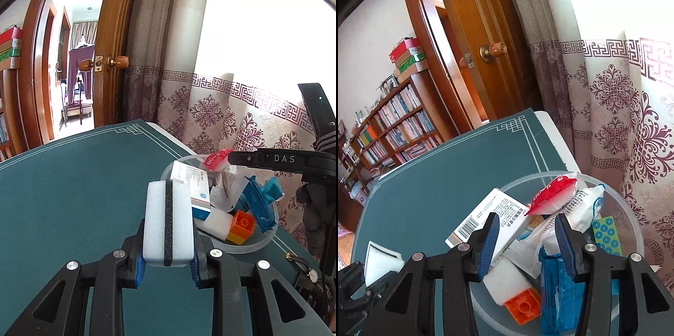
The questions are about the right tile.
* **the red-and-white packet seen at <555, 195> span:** 64 millimetres
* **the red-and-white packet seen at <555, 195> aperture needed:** 28 millimetres
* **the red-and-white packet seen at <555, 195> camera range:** 162 millimetres
